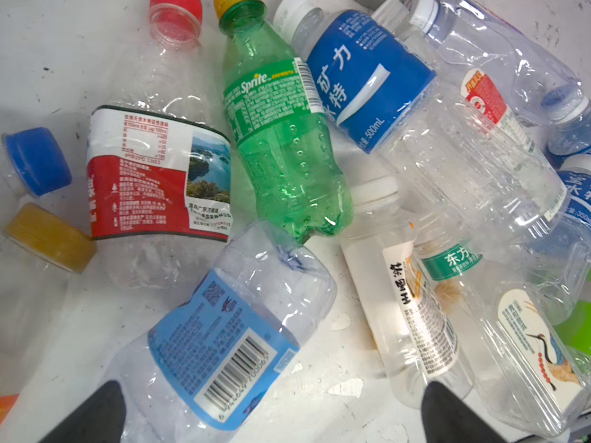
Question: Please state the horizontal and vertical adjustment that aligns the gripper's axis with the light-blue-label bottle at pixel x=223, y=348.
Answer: 0.9 inches to the left and 1.0 inches down

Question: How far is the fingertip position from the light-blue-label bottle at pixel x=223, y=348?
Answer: 2.2 inches

